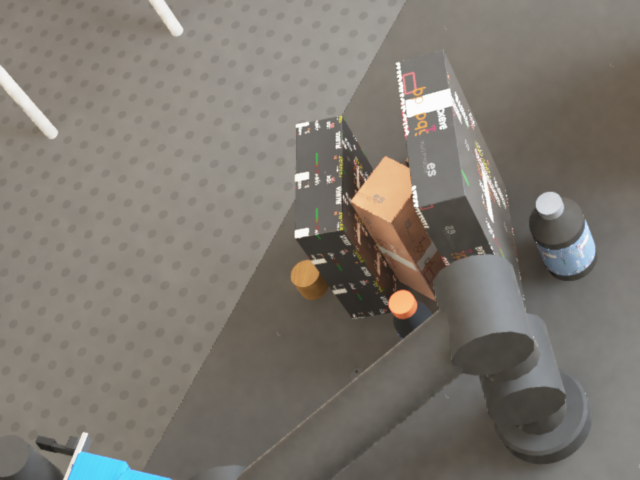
> What is the distance between the bottle seen at x=562, y=237 and the box seen at x=452, y=166, measured point to point? Roughly is fine. Answer in a sentence.
The actual distance between the bottle seen at x=562, y=237 and the box seen at x=452, y=166 is close to 0.2 m.
> Q: distance between point x=561, y=50 and the cylinder seen at x=308, y=280? Roughly is fine. Tell me briefly.
Point x=561, y=50 and the cylinder seen at x=308, y=280 are 0.5 m apart.
> What's the depth to the bottle seen at x=562, y=237? Roughly is fine. Answer in a sentence.
The estimated depth of the bottle seen at x=562, y=237 from the camera is 1.7 m.
